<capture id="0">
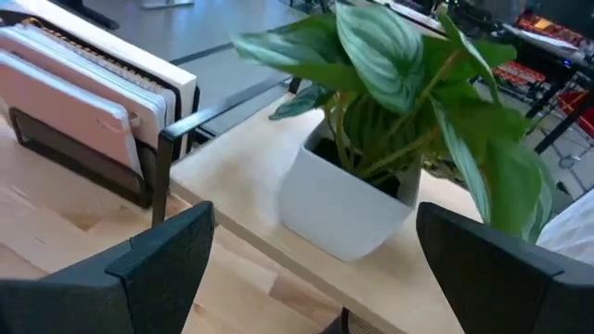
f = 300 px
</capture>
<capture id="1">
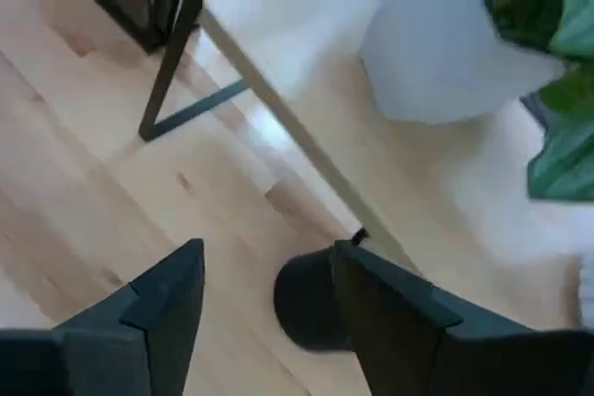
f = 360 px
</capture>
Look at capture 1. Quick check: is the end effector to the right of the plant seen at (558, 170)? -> No
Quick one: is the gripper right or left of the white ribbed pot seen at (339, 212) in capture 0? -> left
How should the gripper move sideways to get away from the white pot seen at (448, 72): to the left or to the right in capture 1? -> left
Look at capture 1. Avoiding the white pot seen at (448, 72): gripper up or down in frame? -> down
